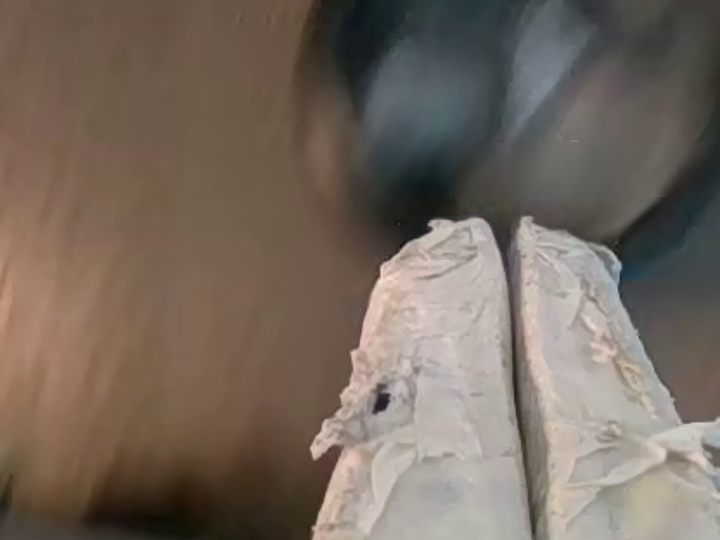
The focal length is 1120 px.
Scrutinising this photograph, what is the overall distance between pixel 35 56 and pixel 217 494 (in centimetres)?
38.6

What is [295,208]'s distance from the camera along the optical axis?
869 mm

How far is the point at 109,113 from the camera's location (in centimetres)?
91.4

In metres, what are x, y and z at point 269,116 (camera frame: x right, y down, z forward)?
(-0.069, -0.117, 0.881)

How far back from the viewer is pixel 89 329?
0.90 meters

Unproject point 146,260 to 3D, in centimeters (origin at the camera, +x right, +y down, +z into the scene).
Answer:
(-16.8, -0.6, 89.6)

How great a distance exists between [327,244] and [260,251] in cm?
5.6

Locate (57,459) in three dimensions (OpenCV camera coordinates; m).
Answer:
(-0.242, 0.153, 0.903)

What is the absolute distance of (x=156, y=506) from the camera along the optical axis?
878 mm

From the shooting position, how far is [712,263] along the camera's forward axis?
2.608ft

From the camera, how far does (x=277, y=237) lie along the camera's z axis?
0.87m

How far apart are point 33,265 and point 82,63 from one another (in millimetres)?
168

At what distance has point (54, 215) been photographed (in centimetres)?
91.9

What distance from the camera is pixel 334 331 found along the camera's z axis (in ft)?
2.78

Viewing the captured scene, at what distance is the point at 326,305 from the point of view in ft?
2.81
